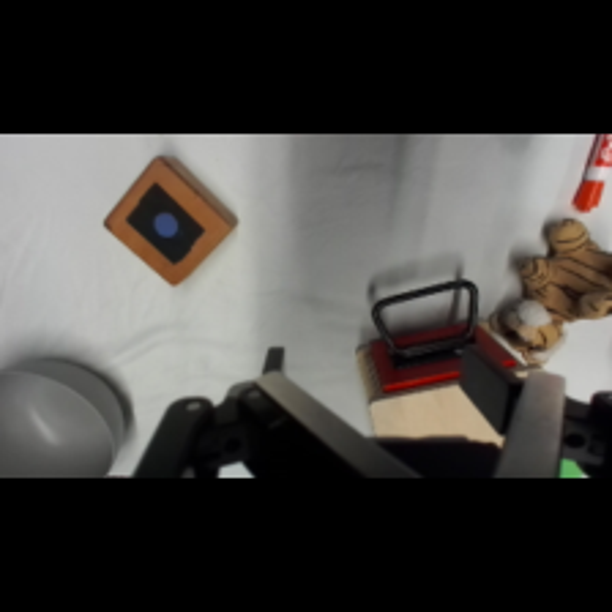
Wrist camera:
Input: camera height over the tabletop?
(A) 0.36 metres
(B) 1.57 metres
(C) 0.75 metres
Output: (A)
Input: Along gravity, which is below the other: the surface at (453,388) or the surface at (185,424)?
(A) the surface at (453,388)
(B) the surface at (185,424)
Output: (A)
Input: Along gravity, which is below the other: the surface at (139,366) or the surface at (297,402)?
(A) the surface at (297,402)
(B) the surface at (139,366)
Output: (B)
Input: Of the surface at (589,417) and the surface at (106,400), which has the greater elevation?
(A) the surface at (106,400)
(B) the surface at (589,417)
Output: (B)
